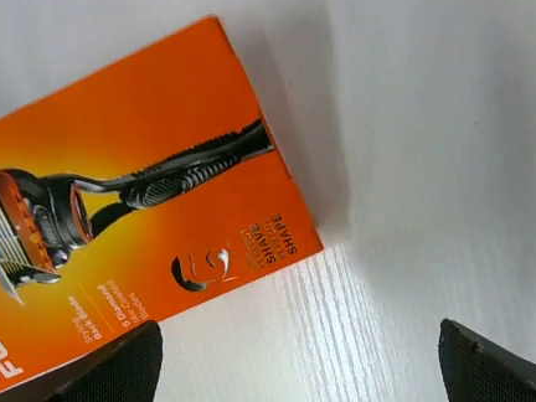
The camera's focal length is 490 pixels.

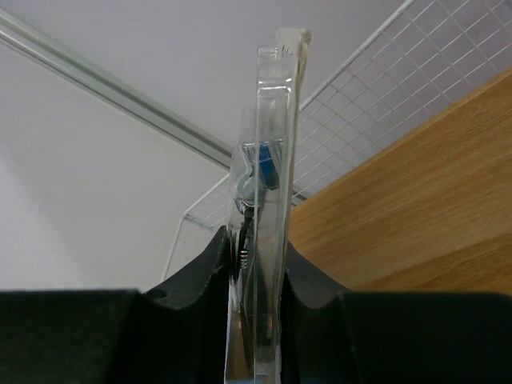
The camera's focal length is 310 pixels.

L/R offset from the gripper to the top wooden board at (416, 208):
10 centimeters to the right.
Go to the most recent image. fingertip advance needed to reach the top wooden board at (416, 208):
3 centimeters.
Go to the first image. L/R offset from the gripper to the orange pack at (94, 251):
8 centimeters to the left.
